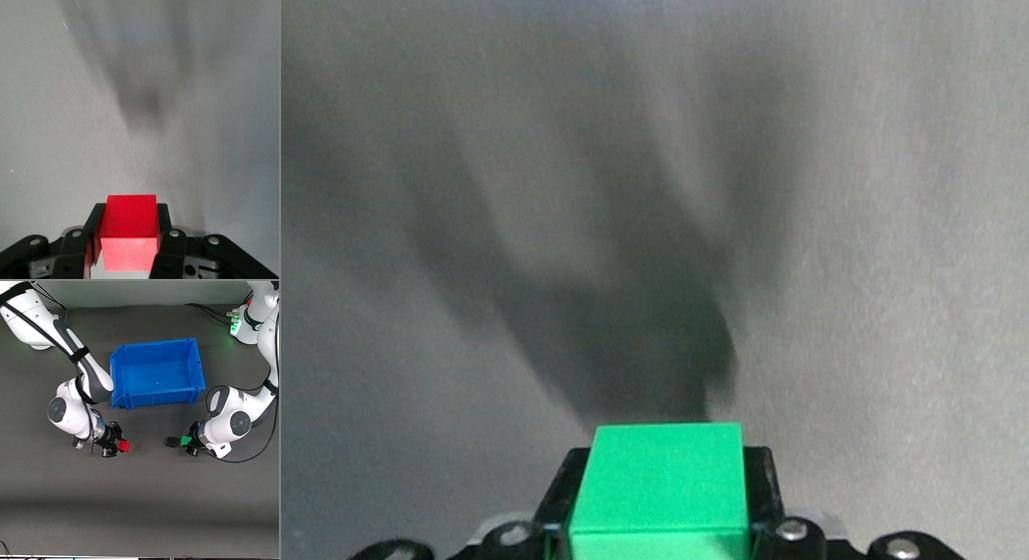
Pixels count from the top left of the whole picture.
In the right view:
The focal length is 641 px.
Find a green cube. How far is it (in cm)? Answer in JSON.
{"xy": [662, 556], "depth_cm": 12.3}
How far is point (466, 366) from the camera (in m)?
0.175
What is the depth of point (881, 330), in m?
0.165
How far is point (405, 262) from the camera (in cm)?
16.1
